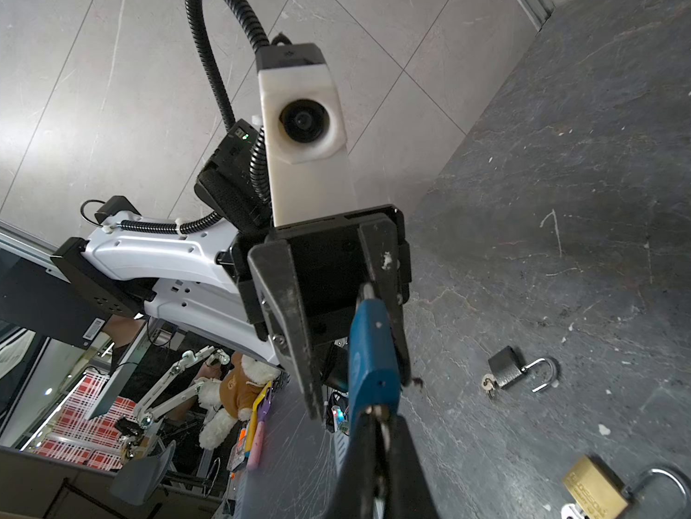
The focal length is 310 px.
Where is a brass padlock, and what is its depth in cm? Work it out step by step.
Location: (590, 485)
Edge pixels: (579, 505), (609, 478)
Span in the image = √((609 − 579)² + (505 − 478)²) = 40 px
Real span ≈ 2.8 cm
Distance = focal length × real span / span in the image = 310 × 2.8 / 40 = 21.7 cm
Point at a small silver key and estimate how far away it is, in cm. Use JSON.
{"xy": [488, 383], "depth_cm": 33.1}
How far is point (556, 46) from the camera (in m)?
0.559
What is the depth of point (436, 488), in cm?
32.5
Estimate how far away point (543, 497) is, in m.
0.247
